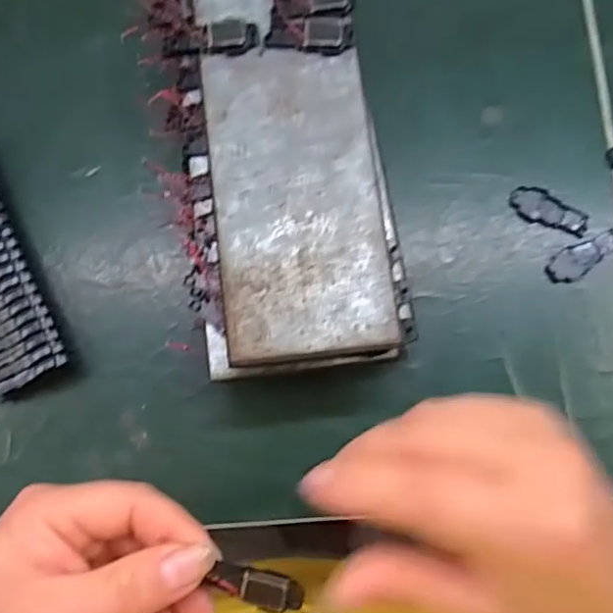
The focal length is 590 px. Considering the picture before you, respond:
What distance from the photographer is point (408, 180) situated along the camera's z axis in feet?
1.008

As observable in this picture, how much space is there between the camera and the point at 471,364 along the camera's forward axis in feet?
0.937

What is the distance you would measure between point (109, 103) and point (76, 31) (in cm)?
4.5

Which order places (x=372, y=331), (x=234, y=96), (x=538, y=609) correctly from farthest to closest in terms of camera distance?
(x=234, y=96) > (x=372, y=331) > (x=538, y=609)

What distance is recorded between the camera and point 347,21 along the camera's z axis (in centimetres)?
27.2

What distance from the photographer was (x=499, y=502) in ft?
0.568

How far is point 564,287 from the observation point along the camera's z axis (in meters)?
0.297

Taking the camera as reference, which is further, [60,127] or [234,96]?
[60,127]

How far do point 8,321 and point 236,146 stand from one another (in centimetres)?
13.5

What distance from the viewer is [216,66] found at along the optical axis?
270 mm

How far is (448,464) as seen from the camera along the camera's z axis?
18.0 centimetres

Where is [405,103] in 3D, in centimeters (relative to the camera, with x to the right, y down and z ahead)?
(5.0, -10.3, 31.5)

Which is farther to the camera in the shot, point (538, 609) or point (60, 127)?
point (60, 127)

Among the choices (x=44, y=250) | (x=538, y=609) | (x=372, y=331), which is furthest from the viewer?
(x=44, y=250)

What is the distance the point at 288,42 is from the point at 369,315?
0.127m

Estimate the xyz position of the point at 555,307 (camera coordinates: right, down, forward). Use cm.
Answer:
(12.1, 0.1, 29.5)

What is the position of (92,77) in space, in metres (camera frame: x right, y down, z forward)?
(-0.114, -0.120, 0.321)

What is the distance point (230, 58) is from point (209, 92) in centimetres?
1.9

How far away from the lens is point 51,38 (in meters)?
0.326

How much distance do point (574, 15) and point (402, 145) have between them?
0.123m

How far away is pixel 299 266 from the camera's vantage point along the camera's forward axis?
249mm

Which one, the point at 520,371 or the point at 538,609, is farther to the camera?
the point at 520,371

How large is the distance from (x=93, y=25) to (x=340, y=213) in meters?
0.183
